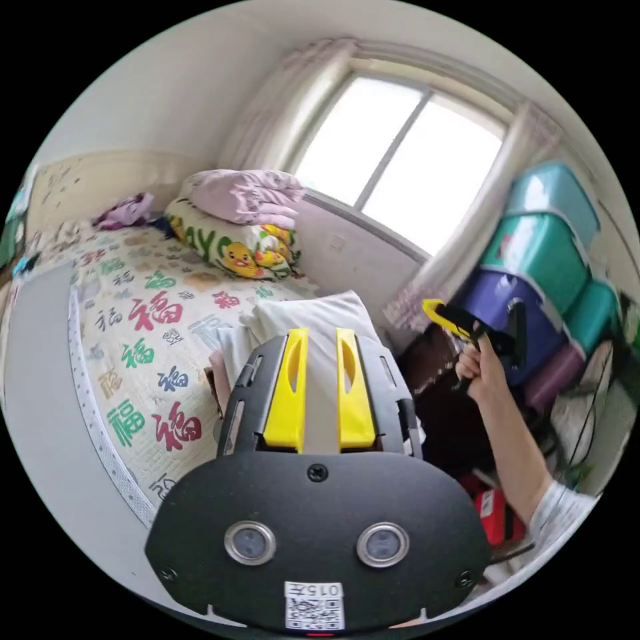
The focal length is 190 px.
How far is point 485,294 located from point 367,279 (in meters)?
0.775

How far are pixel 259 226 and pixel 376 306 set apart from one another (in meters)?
0.929

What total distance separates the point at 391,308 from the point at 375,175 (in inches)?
42.02

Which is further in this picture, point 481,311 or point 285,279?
point 285,279

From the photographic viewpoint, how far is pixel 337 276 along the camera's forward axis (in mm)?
1361

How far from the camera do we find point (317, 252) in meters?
1.354

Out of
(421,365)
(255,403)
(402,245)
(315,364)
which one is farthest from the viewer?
(402,245)

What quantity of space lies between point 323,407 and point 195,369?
420 millimetres

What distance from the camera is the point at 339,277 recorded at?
1360 mm

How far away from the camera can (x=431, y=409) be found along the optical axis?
2.283 feet

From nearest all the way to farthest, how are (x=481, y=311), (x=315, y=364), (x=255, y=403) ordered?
(x=255, y=403) → (x=315, y=364) → (x=481, y=311)

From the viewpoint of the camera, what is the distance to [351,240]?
121.7cm

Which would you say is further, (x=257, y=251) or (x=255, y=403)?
(x=257, y=251)

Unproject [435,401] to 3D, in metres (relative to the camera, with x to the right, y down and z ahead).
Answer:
(0.484, 0.317, 0.673)

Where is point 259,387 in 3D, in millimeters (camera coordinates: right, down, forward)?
(-28, 27, 79)

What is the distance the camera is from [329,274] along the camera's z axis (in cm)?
138.2

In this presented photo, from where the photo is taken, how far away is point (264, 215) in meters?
0.871

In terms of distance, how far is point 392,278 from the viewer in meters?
1.195

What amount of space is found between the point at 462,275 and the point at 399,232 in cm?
64.4

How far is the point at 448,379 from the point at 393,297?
73.5 cm

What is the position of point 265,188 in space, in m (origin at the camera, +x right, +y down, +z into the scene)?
(-0.292, -0.708, 0.780)

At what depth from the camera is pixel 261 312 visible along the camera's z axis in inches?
15.49

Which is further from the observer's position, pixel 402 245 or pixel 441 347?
pixel 402 245
